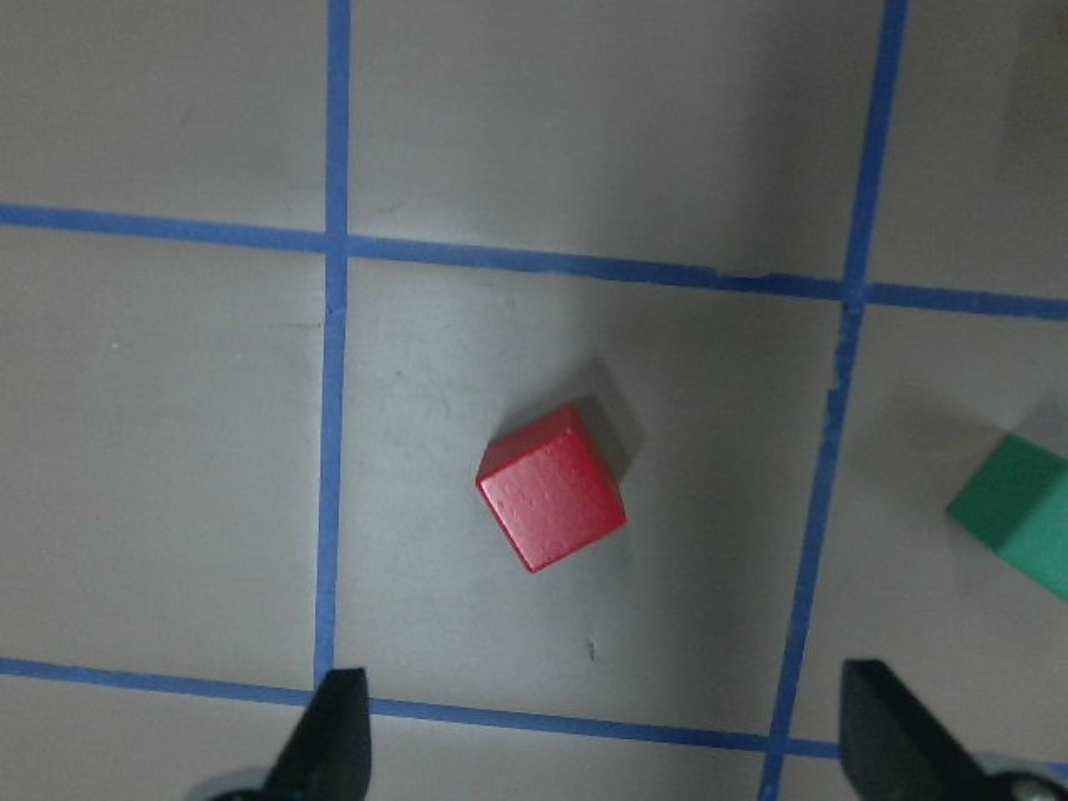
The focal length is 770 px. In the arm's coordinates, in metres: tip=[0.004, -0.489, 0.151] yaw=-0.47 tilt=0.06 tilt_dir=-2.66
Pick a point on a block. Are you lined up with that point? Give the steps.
Block: pixel (546, 483)
Spot straight below the gripper: (583, 479)
Error right in the image ≈ -0.015 m
Error up in the image ≈ -0.001 m
Image right, in the arm's axes = (cos(yaw), sin(yaw)) = (cos(-0.47), sin(-0.47)) = (0.892, -0.453)
Image up, in the arm's axes = (-sin(yaw), cos(yaw)) = (0.453, 0.892)
Move = error right · image right + error up · image up = -0.015 · (0.892, -0.453) + (-0.001) · (0.453, 0.892) = (-0.014, 0.006) m
New position = tip + move = (0.004, -0.489) + (-0.014, 0.006) = (-0.010, -0.483) m
Length of the move = √((-0.014)² + 0.006²) = 0.015 m
Lined up (within 0.02 m)? 0.015 < 0.02, so yes
